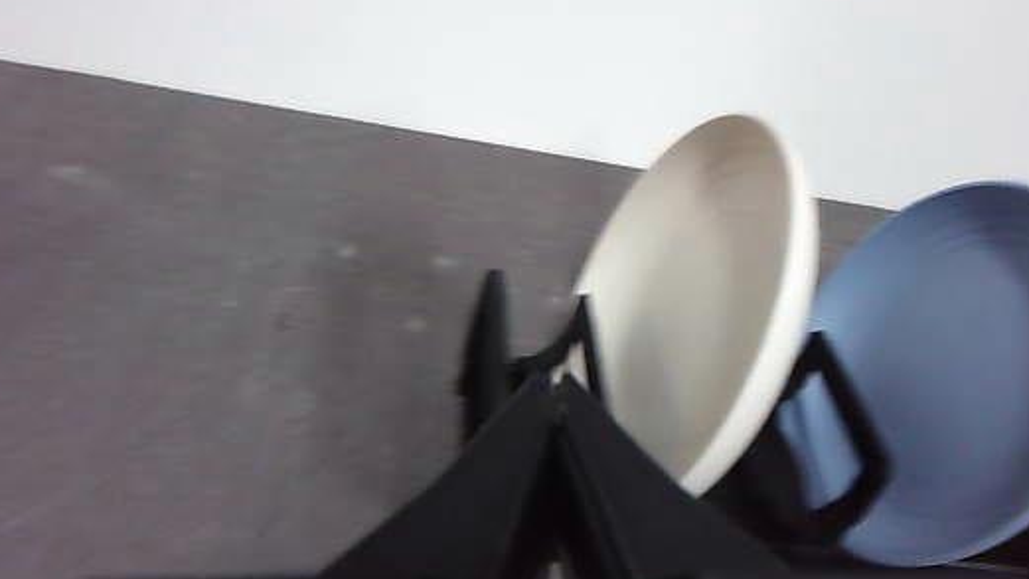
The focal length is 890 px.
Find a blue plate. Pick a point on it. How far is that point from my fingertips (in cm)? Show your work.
Where the fingertips would meet: pixel (559, 438), depth ≈ 12.3 cm
Blue plate: pixel (974, 321), depth ≈ 47.0 cm
Forward = object depth - fingertip depth = 47.0 - 12.3 = 34.7 cm
Right of the fingertips ≈ 21.9 cm
Down from the fingertips ≈ 2.2 cm
Straight-line distance = √(forward² + right² + down²) = √(34.7² + 21.9² + 2.2²) = 41.1 cm
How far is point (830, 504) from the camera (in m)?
0.446
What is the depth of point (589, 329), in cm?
45.6
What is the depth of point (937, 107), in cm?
78.6
